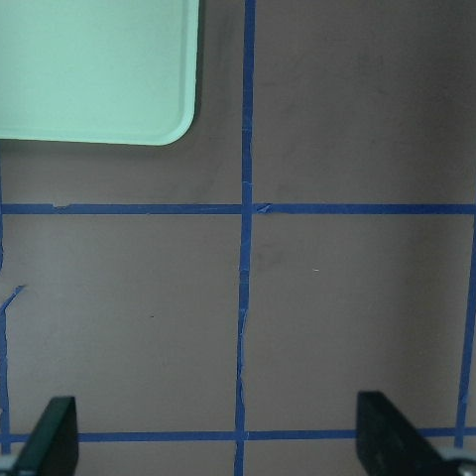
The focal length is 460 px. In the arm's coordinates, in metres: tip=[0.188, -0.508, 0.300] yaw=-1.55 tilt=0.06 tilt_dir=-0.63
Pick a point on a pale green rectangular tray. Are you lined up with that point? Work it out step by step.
Pale green rectangular tray: pixel (20, 59)
Going straight down, the gripper lands at: (183, 280)
Offset right in the picture ≈ -0.148 m
Offset up in the picture ≈ 0.214 m
Picture right, in the arm's axes = (cos(yaw), sin(yaw)) = (cos(-1.55), sin(-1.55)) = (0.021, -1.000)
Picture up, in the arm's axes = (-sin(yaw), cos(yaw)) = (1.000, 0.021)
Move = offset right · picture right + offset up · picture up = -0.148 · (0.021, -1.000) + 0.214 · (1.000, 0.021) = (0.211, 0.152) m
Goal = tip + move = (0.188, -0.508) + (0.211, 0.152) = (0.399, -0.356) m
Distance to move = √(0.211² + 0.152²) = 0.260 m
Lined up (within 0.02 m)? 0.260 ≥ 0.02, so no
